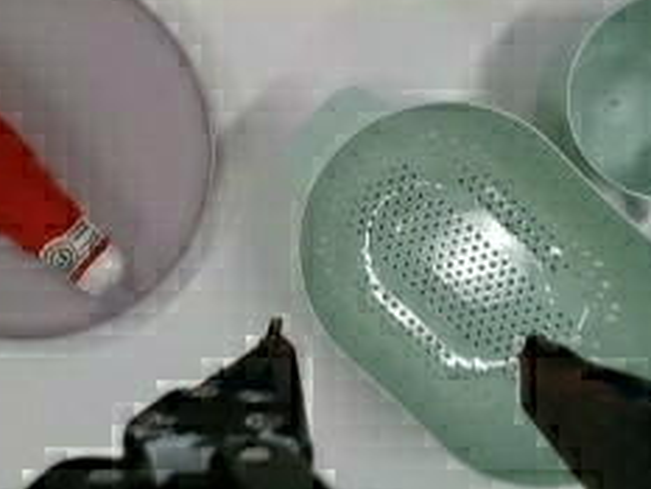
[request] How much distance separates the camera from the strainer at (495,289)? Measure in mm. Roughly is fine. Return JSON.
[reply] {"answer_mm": 571}
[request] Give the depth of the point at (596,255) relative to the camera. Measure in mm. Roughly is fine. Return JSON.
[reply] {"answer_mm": 551}
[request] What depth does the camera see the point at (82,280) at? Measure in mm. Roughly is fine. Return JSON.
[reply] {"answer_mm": 530}
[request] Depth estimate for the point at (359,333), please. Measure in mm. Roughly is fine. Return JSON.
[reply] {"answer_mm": 546}
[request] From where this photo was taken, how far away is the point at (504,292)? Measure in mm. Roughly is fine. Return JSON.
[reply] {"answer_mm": 571}
